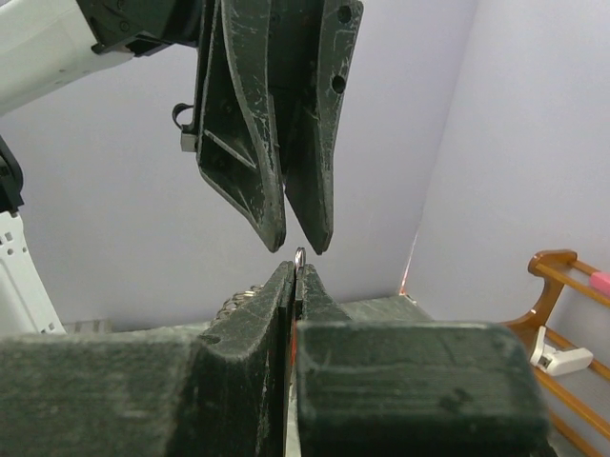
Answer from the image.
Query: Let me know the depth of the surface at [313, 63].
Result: Approximately 18 centimetres.
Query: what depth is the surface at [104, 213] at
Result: Approximately 65 centimetres.
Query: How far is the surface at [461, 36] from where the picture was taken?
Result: Approximately 80 centimetres.
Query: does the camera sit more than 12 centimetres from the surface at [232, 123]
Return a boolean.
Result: True
